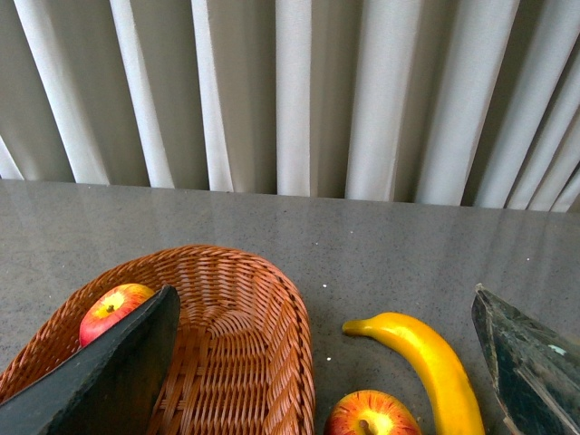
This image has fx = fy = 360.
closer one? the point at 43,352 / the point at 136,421 The point at 136,421
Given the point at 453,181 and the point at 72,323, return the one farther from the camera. The point at 453,181
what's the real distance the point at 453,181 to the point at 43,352 24.6 inches
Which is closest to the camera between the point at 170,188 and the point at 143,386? The point at 143,386
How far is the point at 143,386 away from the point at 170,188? 26.5 inches
